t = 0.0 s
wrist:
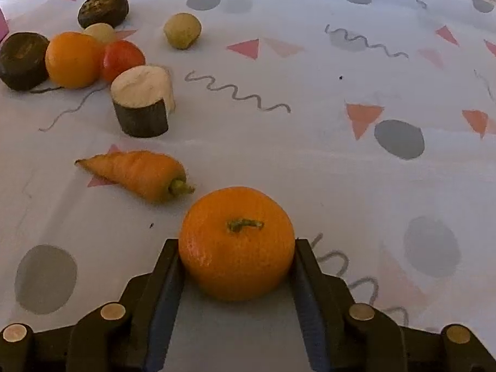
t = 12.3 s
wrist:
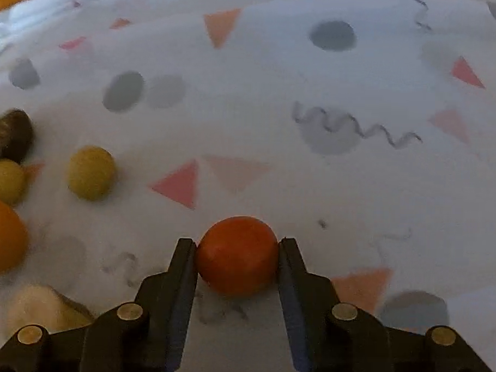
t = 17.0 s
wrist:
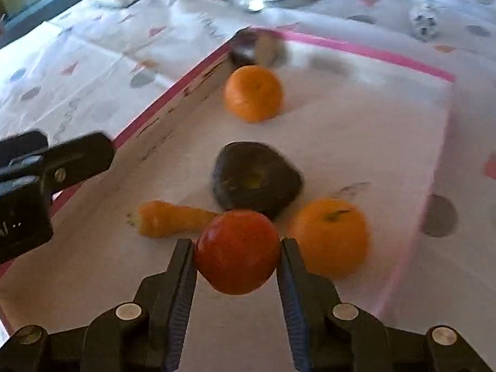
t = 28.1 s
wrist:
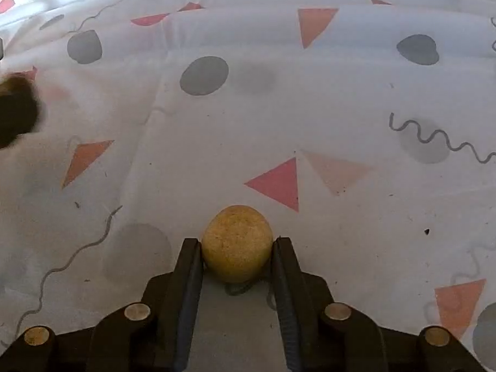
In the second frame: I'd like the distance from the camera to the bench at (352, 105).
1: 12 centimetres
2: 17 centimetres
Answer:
2
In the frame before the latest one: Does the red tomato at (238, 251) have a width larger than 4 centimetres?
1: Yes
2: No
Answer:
2
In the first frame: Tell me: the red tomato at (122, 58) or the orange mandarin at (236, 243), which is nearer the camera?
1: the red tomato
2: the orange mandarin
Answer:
2
